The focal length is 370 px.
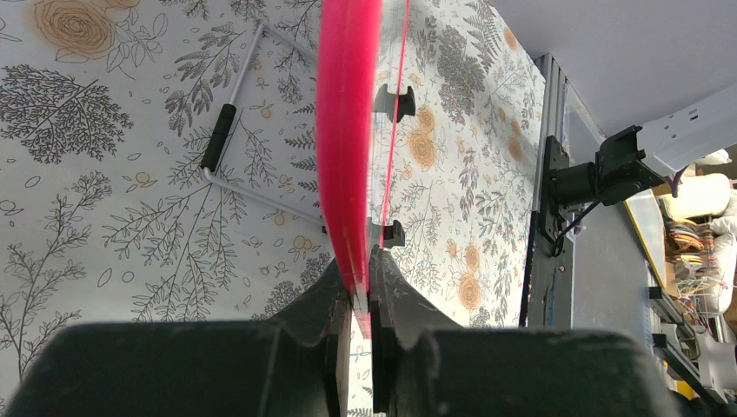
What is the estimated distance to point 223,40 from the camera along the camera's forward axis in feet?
0.955

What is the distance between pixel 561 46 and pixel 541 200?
0.366 m

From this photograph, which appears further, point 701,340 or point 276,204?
point 701,340

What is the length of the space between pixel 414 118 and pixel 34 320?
36.4 cm

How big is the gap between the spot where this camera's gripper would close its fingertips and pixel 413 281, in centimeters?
23.3

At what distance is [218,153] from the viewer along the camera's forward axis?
26.4 cm

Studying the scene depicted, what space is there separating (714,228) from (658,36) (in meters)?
3.138

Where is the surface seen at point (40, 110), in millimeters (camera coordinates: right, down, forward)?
(-187, -58, 210)

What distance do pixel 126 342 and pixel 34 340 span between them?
0.731ft

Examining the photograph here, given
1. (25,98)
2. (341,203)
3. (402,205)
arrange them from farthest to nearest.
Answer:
(402,205), (25,98), (341,203)

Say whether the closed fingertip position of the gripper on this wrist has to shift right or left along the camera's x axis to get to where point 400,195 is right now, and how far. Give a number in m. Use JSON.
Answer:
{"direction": "right", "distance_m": 0.033}

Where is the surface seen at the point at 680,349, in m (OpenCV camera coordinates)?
(0.759, 0.335, 0.903)

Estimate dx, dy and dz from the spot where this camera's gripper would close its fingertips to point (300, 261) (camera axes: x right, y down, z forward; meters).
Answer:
(-0.053, 0.020, 0.146)

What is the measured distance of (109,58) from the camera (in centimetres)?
23.7

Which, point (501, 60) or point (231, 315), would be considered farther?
point (501, 60)

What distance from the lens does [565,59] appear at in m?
0.762

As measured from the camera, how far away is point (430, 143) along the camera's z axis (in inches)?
17.20

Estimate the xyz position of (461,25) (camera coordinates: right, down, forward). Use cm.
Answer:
(13.4, -27.4, 54.4)

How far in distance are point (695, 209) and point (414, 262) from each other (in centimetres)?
367.0

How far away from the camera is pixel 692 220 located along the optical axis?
3.044 meters

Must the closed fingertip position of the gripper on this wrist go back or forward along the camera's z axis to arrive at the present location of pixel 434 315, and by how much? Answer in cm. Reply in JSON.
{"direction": "back", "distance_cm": 6.9}

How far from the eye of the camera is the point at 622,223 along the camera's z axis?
0.831 metres

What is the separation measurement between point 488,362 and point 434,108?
0.453 metres

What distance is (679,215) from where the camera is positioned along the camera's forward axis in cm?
305.9

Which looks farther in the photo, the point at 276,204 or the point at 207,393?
the point at 276,204

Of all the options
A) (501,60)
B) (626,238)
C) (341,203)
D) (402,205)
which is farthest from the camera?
(626,238)

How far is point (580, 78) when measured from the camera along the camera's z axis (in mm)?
789
